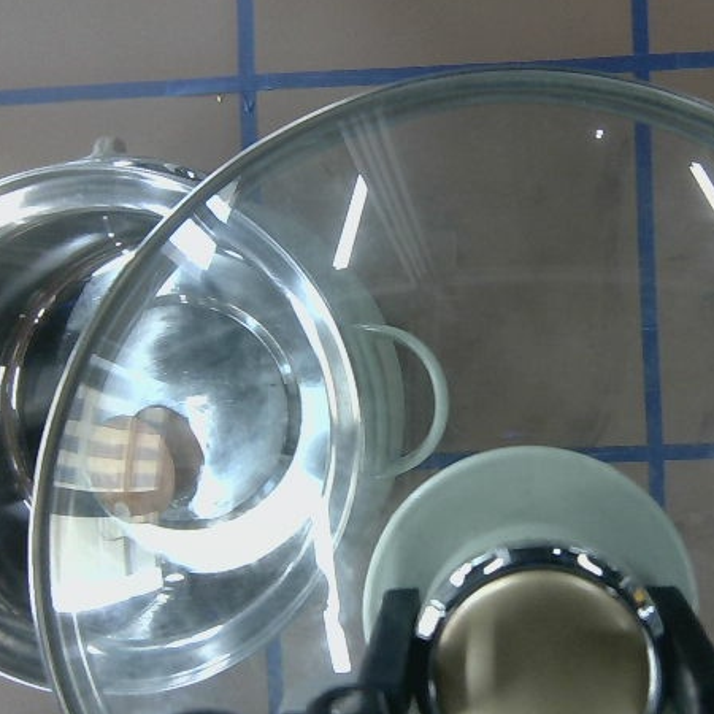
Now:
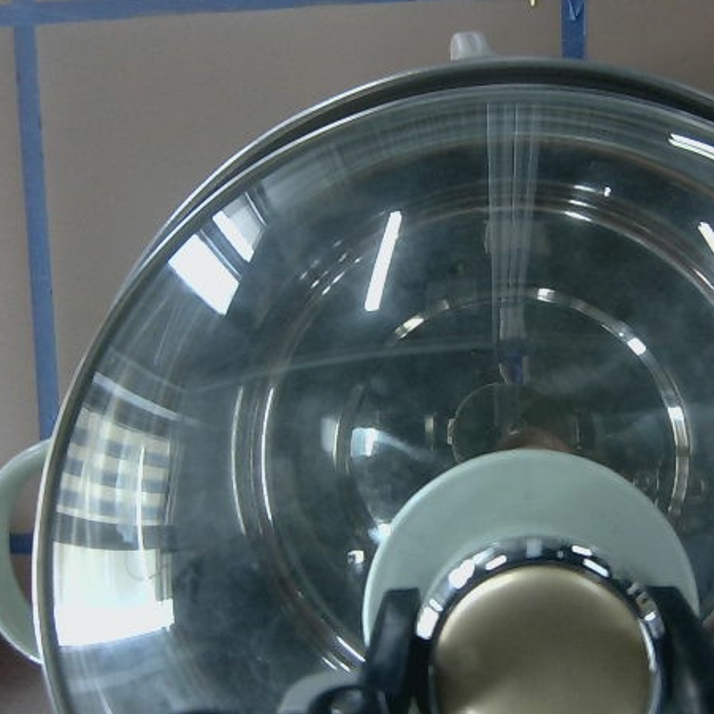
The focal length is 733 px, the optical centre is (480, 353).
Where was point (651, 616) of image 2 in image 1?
moved
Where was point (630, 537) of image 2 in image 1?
moved
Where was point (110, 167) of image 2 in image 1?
out of view
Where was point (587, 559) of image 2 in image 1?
moved
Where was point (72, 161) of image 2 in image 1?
out of view
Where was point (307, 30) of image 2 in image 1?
[65, 119]
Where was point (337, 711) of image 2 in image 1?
on the gripper
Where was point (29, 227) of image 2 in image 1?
out of view
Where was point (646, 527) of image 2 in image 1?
moved
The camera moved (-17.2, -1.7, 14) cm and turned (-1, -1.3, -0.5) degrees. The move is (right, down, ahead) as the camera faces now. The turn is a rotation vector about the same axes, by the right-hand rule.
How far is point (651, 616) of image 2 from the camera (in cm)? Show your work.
Match in image 1: it moved, so can't triangulate
Depth: about 13.1 cm
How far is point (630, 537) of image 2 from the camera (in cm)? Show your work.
Match in image 1: it moved, so can't triangulate
Depth: about 15.1 cm
